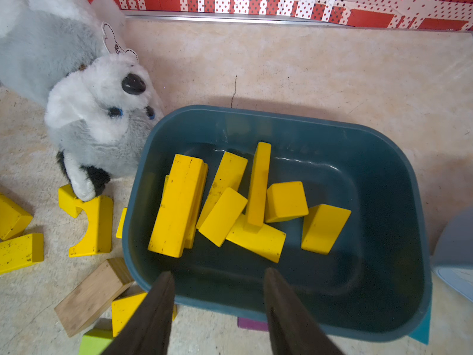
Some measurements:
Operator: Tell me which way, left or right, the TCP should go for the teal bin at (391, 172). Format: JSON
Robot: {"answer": "right"}
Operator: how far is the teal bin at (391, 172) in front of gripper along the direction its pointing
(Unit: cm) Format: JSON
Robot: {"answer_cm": 10.9}
